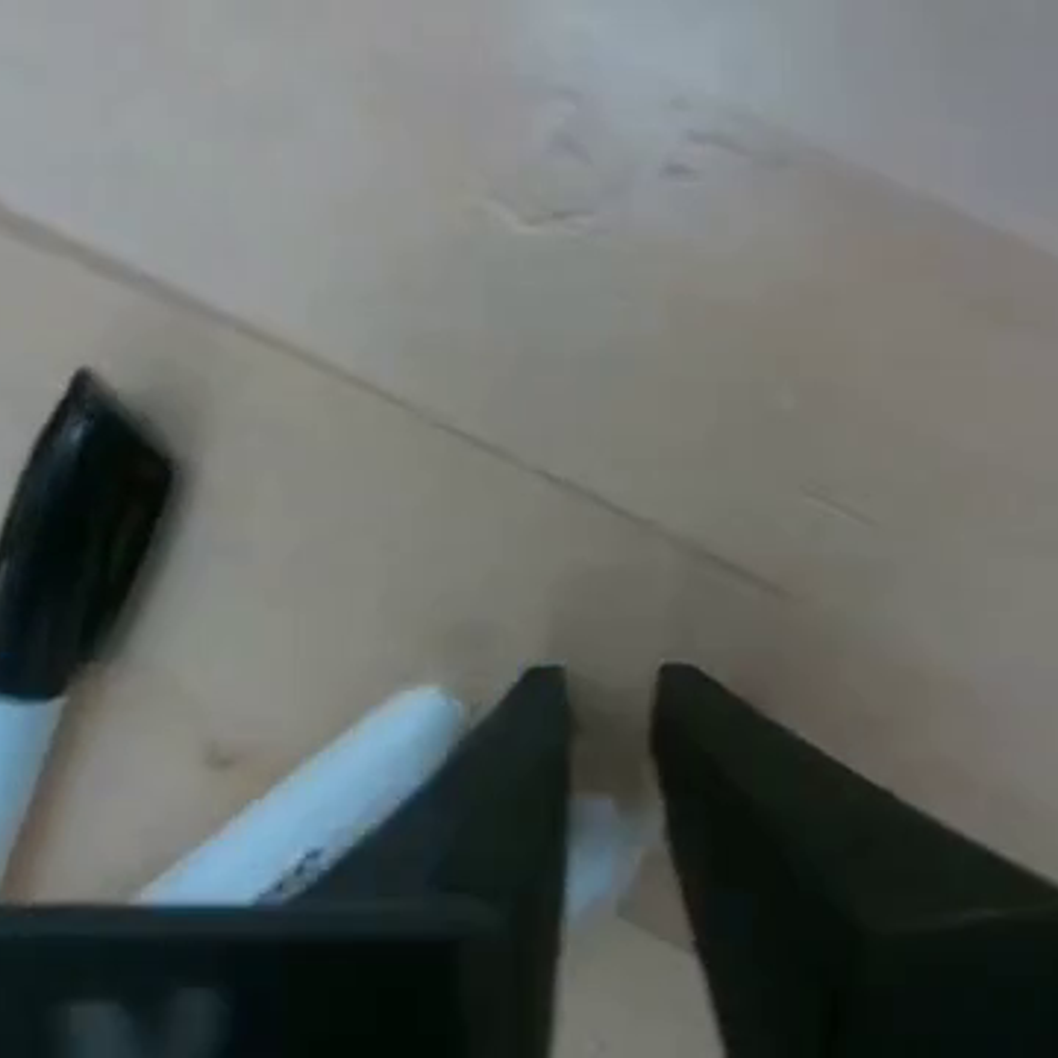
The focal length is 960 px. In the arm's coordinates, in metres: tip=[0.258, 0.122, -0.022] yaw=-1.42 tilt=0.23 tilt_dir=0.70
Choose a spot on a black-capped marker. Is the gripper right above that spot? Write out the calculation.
Black-capped marker: at (19, 677)
Going straight down, the gripper lands at: (612, 696)
Offset right in the picture ~ -0.064 m
Offset up in the picture ~ 0.004 m
Picture right, in the arm's axes = (cos(yaw), sin(yaw)) = (cos(-1.42), sin(-1.42)) = (0.150, -0.989)
Picture up, in the arm's axes = (-sin(yaw), cos(yaw)) = (0.989, 0.150)
Move = offset right * picture right + offset up * picture up = -0.064 * (0.150, -0.989) + 0.004 * (0.989, 0.150) = (-0.006, 0.064) m
Target = tip + move = (0.258, 0.122) + (-0.006, 0.064) = (0.252, 0.186) m
Length of the move = sqrt((-0.006)**2 + 0.064**2) = 0.064 m
Lined up (within 0.02 m)? 0.064 >= 0.02, so no
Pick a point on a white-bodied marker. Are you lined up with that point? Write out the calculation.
White-bodied marker: at (321, 809)
Going straight down, the gripper lands at: (612, 696)
Offset right in the picture ~ -0.031 m
Offset up in the picture ~ -0.010 m
Picture right, in the arm's axes = (cos(yaw), sin(yaw)) = (cos(-1.42), sin(-1.42)) = (0.150, -0.989)
Picture up, in the arm's axes = (-sin(yaw), cos(yaw)) = (0.989, 0.150)
Move = offset right * picture right + offset up * picture up = -0.031 * (0.150, -0.989) + (-0.010) * (0.989, 0.150) = (-0.015, 0.029) m
Target = tip + move = (0.258, 0.122) + (-0.015, 0.029) = (0.243, 0.151) m
Length of the move = sqrt((-0.015)**2 + 0.029**2) = 0.033 m
Lined up (within 0.02 m)? 0.033 >= 0.02, so no
